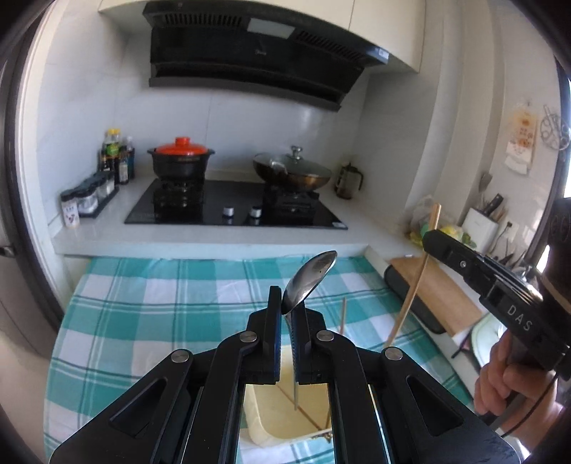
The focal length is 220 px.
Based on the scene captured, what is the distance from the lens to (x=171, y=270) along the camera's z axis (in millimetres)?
497

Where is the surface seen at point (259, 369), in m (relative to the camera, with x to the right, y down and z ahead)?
(-0.008, 0.045, 0.065)

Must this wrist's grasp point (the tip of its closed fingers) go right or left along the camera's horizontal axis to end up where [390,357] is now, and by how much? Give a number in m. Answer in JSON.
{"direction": "right", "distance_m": 0.037}

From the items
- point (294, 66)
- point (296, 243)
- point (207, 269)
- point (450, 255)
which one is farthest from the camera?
point (294, 66)

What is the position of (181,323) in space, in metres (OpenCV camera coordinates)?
(-0.202, 0.173, 0.378)

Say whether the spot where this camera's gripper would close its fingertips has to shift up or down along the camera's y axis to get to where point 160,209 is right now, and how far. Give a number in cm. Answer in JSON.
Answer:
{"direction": "up", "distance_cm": 12.1}

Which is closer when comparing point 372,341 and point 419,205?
point 372,341

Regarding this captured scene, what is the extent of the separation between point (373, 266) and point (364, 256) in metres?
0.056

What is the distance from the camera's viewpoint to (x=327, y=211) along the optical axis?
87.9 cm

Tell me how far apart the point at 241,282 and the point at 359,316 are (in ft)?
0.996

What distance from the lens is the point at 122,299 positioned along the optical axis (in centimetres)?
37.7

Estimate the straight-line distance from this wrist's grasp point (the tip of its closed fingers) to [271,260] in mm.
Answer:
492

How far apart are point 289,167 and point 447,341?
0.703 metres

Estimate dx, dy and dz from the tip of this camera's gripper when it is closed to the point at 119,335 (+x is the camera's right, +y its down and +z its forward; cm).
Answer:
(-31.5, 15.6, 17.5)

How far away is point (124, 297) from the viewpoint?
38.2 cm

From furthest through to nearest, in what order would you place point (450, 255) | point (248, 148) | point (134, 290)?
point (248, 148)
point (134, 290)
point (450, 255)

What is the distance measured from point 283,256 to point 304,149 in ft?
2.216

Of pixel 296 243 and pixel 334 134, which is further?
pixel 334 134

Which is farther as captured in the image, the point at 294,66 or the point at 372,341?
the point at 294,66

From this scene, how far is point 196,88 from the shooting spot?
0.764m

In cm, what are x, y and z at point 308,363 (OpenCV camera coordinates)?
(0.9, 4.5, 6.9)

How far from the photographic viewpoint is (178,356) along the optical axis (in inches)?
2.49

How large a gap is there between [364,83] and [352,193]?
643mm

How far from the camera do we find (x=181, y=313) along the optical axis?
1.312 ft

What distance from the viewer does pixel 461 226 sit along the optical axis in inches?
28.47

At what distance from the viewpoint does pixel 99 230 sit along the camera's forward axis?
1.528ft

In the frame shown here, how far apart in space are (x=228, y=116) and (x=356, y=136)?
685 mm
